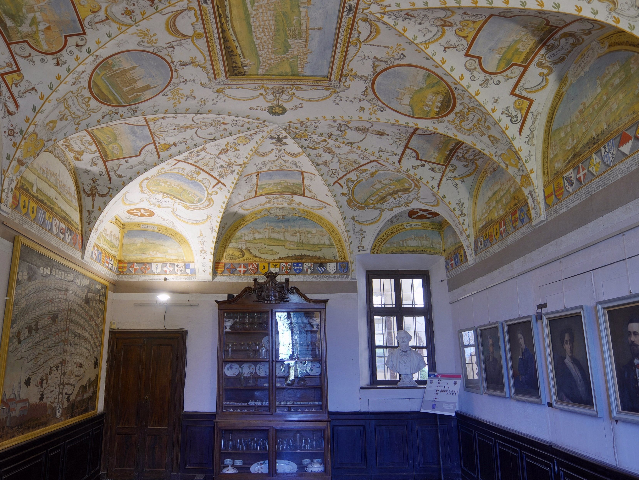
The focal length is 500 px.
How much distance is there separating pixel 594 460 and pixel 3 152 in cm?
696

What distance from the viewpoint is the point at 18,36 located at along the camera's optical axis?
4784 mm

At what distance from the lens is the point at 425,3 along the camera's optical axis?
4.77 metres

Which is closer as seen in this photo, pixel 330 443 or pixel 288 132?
pixel 288 132

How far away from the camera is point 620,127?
189 inches

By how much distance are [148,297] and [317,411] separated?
3936mm

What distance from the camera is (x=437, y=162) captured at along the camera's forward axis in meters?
8.05

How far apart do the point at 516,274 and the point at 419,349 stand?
3837 millimetres

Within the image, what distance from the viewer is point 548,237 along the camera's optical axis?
6039 millimetres

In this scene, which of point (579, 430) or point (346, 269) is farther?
point (346, 269)

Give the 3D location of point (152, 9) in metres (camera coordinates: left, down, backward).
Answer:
(1.61, -2.21, -4.78)

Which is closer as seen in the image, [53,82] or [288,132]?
[53,82]

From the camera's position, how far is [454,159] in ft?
26.1

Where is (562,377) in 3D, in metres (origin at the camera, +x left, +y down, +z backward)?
(-2.64, 1.50, -5.65)

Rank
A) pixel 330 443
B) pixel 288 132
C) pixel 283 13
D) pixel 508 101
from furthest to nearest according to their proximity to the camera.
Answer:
pixel 330 443 > pixel 288 132 > pixel 508 101 > pixel 283 13

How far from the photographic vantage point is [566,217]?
5.66 metres

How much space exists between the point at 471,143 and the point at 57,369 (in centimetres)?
646

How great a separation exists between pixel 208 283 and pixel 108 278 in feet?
6.24

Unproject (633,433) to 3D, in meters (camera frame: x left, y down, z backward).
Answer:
(-2.72, 1.69, -4.54)

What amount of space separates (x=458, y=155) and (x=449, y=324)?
3.66 m

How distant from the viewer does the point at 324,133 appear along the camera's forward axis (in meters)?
7.52

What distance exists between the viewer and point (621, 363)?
4632 millimetres

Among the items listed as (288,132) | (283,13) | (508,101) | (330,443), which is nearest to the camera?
(283,13)
